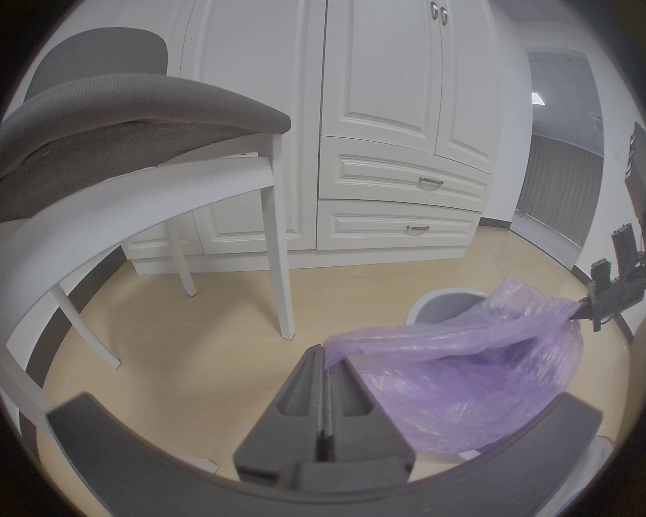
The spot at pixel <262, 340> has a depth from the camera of 391 mm.
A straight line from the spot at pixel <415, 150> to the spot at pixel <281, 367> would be 714 mm long.
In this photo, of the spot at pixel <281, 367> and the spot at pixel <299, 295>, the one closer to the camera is the spot at pixel <281, 367>.
